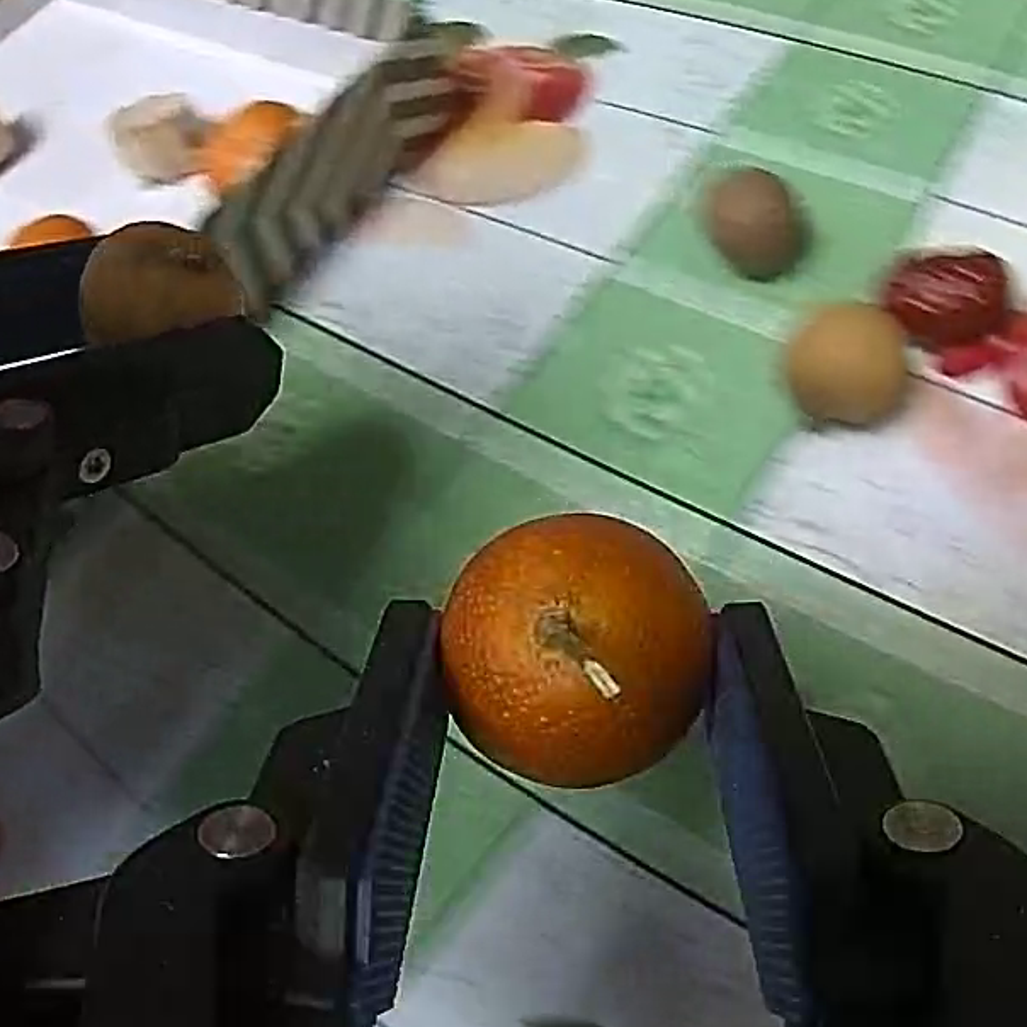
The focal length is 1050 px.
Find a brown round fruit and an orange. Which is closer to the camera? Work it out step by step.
Brown round fruit: pixel (158, 278), depth ≈ 14.8 cm
Orange: pixel (573, 631), depth ≈ 10.4 cm
Compare the depths: 10.4 < 14.8
Answer: orange
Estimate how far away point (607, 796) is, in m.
0.16
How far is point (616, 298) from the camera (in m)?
0.23
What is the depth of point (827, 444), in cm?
19.2
